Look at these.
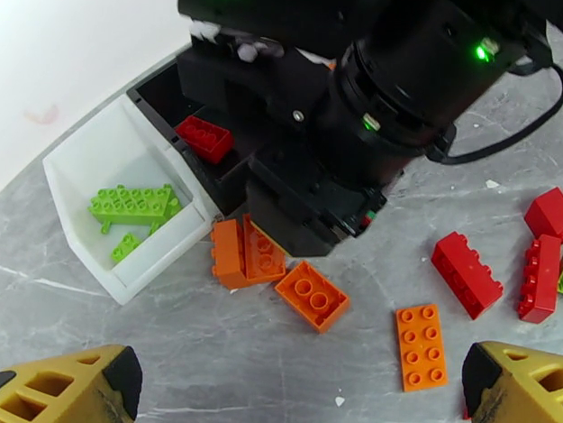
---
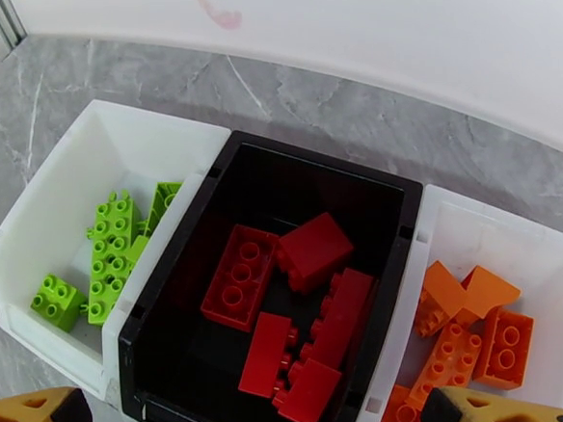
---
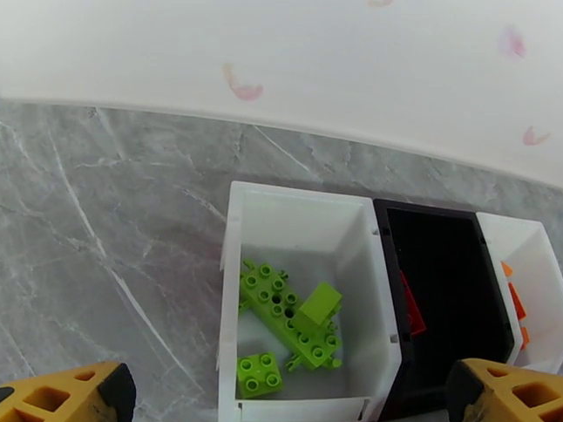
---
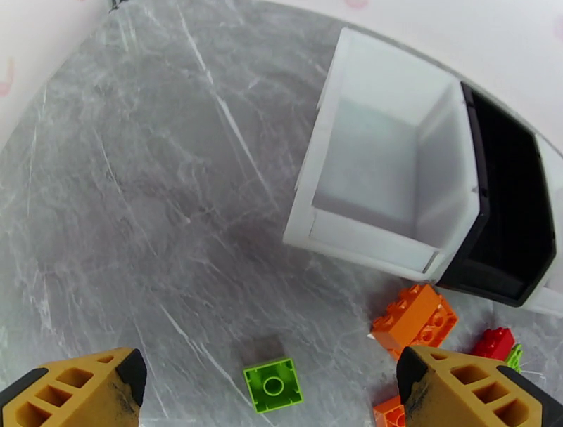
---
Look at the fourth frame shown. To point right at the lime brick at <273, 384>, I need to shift 0.1 centimetres left and 8.8 centimetres down.
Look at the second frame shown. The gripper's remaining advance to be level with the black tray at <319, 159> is 16.2 centimetres.
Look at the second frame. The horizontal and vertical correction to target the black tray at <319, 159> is 3.6 centimetres right and 0.7 centimetres up.
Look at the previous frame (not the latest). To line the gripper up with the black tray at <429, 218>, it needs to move 12.7 centimetres right.
